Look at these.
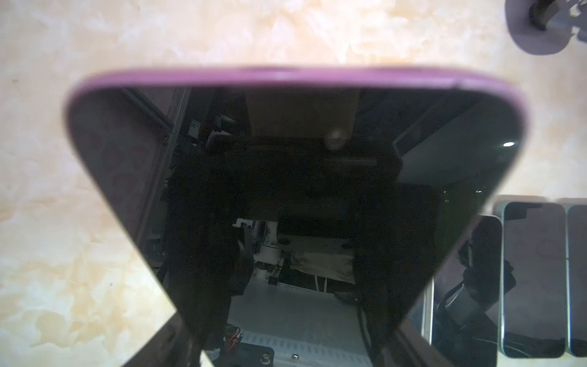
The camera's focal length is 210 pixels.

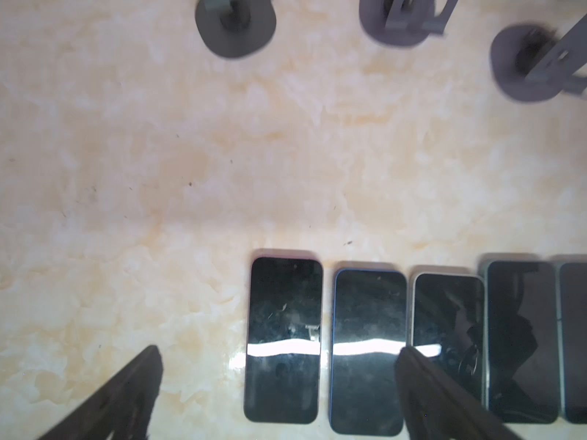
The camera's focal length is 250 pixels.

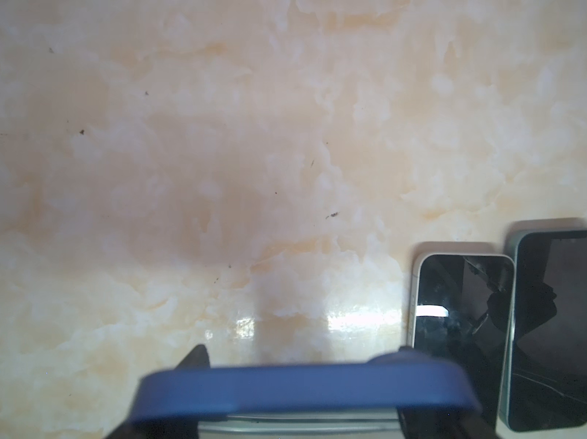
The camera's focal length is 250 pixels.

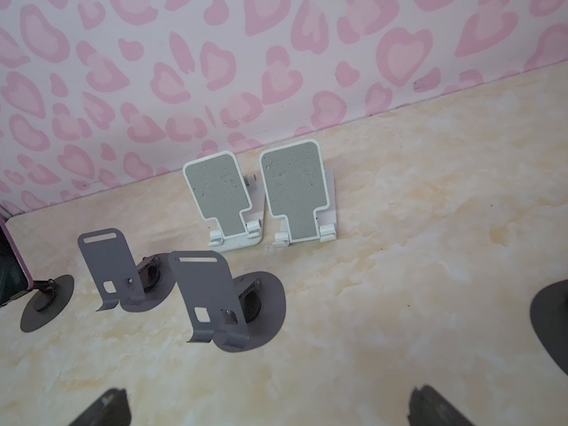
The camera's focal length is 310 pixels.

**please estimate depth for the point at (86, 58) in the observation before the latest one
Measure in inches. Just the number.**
6.3

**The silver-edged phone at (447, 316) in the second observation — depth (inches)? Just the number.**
9.9

